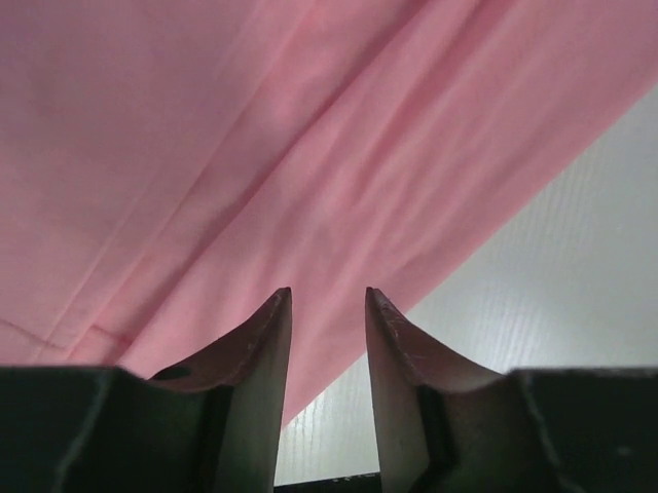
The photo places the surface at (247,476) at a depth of 0.076 m.
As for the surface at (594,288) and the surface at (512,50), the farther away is the surface at (594,288).
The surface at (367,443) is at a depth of 0.253 m.
